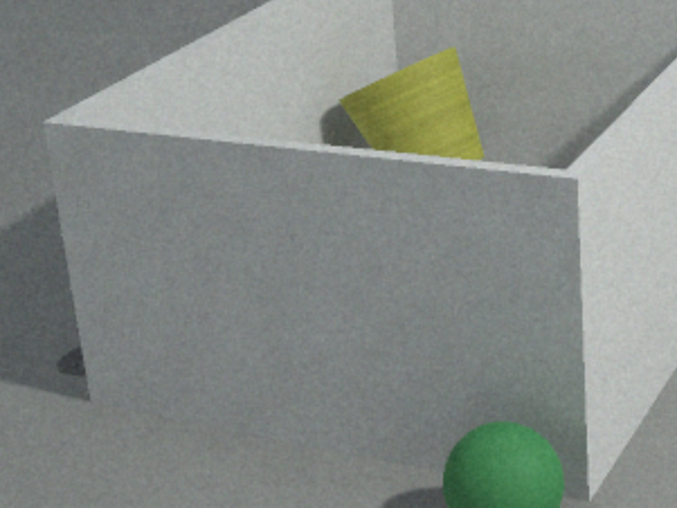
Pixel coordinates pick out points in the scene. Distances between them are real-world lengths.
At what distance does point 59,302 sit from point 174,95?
0.607ft

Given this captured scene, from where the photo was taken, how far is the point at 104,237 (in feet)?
2.794

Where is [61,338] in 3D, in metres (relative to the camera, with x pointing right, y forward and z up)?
(-0.171, 0.987, -0.052)

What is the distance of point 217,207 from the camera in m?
0.806

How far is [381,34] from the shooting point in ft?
3.779

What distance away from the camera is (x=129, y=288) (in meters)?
0.858

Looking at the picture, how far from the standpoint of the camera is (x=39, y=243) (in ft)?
3.701

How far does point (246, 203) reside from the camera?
31.33 inches

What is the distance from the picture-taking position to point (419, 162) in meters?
0.737

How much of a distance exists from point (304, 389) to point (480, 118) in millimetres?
398

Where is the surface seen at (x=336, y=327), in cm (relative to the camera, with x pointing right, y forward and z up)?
(-0.1, 80.1, -3.7)

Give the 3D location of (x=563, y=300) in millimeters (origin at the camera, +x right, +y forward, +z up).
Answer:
(104, 729, -21)

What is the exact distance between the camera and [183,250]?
82.9cm

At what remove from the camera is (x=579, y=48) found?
3.620ft
